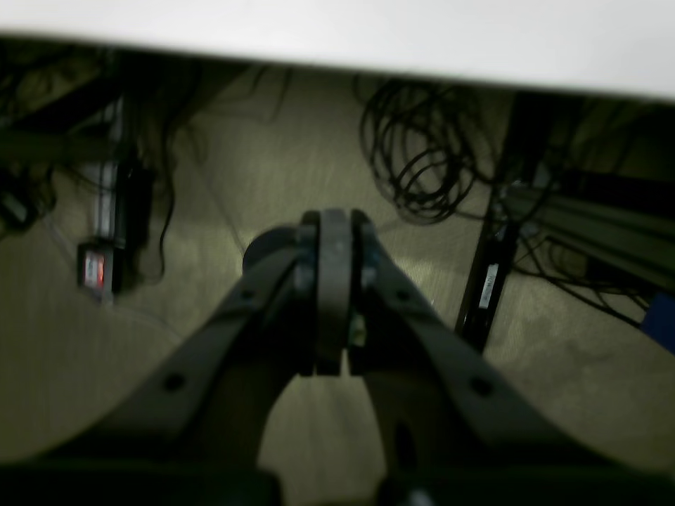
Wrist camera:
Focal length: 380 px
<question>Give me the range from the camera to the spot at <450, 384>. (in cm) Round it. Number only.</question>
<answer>6</answer>
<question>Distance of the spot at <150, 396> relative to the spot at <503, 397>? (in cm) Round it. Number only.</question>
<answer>6</answer>
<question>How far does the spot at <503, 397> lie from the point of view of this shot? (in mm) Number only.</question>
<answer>60</answer>
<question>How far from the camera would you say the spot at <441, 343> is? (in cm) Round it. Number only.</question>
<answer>7</answer>
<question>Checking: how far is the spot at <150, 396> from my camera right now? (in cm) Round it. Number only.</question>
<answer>6</answer>
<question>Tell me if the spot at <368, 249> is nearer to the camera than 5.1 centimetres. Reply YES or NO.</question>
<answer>NO</answer>
